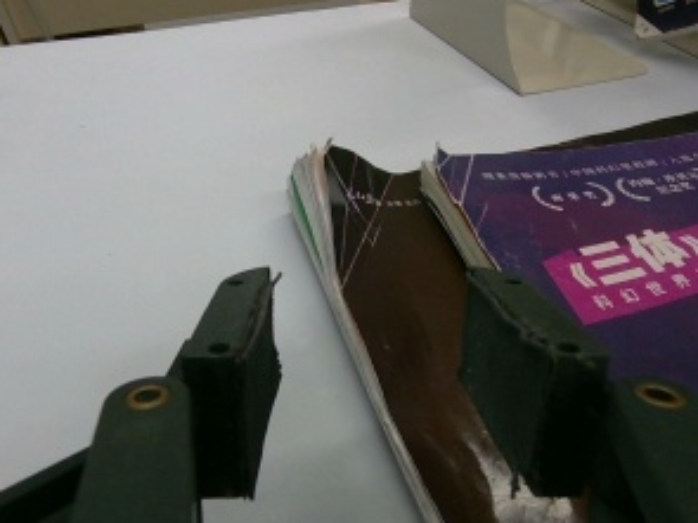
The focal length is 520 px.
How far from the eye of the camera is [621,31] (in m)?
0.337

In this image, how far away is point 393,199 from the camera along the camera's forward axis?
19.0cm

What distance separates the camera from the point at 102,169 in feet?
0.723

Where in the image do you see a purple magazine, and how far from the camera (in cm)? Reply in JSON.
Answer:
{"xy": [680, 256], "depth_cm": 16.0}

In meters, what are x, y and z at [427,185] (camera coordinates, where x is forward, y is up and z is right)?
(0.189, 0.028, 0.028)

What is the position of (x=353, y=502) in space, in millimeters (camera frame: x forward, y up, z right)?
(117, -56, 1)

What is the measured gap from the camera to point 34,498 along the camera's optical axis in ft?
0.197

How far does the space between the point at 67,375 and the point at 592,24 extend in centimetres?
36.9

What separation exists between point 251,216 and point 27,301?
82 millimetres

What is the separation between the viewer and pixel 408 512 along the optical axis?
0.116 meters

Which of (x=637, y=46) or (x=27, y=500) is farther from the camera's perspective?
(x=637, y=46)

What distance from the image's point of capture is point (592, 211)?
17.4cm

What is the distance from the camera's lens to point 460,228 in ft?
0.544

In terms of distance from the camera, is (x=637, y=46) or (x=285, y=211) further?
(x=637, y=46)

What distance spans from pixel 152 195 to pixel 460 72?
7.23 inches

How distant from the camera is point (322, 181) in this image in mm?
166

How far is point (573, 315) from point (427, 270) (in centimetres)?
4.5

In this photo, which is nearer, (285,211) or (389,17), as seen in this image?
(285,211)
